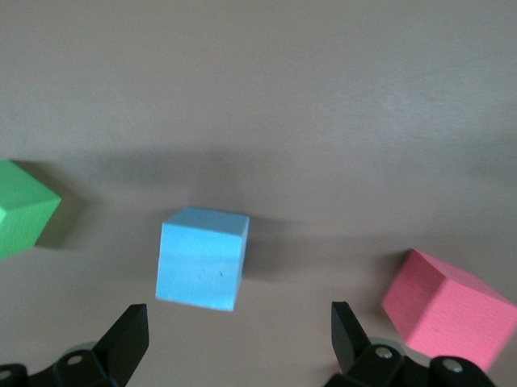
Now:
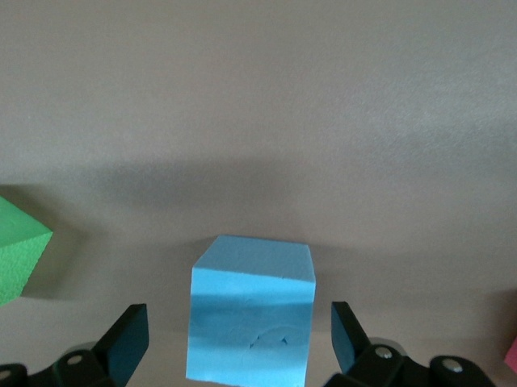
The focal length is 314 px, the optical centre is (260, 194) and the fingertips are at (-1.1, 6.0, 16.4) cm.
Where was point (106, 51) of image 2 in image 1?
[107, 65]
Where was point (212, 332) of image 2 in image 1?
[173, 267]
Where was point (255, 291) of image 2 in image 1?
[203, 241]
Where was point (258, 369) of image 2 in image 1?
[203, 293]
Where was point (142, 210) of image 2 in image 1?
[130, 185]
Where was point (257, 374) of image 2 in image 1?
[202, 296]
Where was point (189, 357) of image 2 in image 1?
[157, 282]
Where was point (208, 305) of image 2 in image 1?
[172, 248]
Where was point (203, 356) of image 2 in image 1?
[167, 283]
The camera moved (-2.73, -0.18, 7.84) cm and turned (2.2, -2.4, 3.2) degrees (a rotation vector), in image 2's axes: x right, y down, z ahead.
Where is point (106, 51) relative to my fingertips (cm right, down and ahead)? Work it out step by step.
Match in image 1: (107, 65)
Lens distortion: small
Corrected for the turn = (107, 65) rotated by (-2.2, 2.4, -3.2) degrees = (119, 89)
Disparity in y = 89 - 51 = 38 px
Pixels from centre = 89 - 194 = -105 px
Depth = (focal length * move down - pixels from centre * move ahead) / disparity = (314 * (-0.18) - (-105) * 7.84) / 38 = (-56.52 - (-823.2)) / 38 = 766.68 / 38 = 20.2 cm
Right of the camera ≈ -10.1 cm
Down from the camera ≈ -9.4 cm
Offset = (right, down, depth) - fingertips = (-10.1, -9.4, 20.2) - (-1.1, 6.0, 16.4) = (-9.0, -15.4, 3.8) cm
Between the fingers? no
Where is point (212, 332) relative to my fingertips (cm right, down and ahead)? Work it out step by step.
Match in image 1: (173, 267)
Lens distortion: small
Corrected for the turn = (173, 267) rotated by (-2.2, 2.4, -3.2) degrees = (191, 283)
Disparity in y = 283 - 332 = -49 px
Pixels from centre = 283 - 194 = 89 px
Depth = (focal length * move down - pixels from centre * move ahead) / disparity = (314 * (-0.18) - 89 * 7.84) / (-49) = (-56.52 - 697.76) / (-49) = -754.28 / (-49) = 15.4 cm
Right of the camera = (x - centre x) * depth / focal length = (212 - 260) * 15.4 / 314 = -2.4 cm
Down from the camera = (y - centre y) * depth / focal length = (332 - 194) * 15.4 / 314 = 6.8 cm
Offset = (right, down, depth) - fingertips = (-2.4, 6.8, 15.4) - (-1.1, 6.0, 16.4) = (-1.3, 0.8, -1.0) cm
Between the fingers? yes
